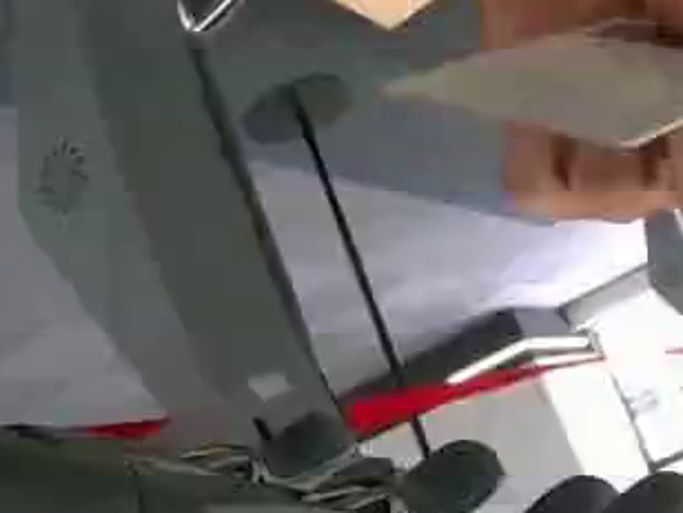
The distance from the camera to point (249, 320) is 4.0 feet.
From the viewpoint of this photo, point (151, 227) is 3.9 feet away.
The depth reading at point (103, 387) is 13.2 feet.
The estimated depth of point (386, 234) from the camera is 12.0 feet.
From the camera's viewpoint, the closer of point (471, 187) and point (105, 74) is point (105, 74).
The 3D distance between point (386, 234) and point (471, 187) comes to 1.2 feet.
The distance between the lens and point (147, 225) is 3.9 feet.
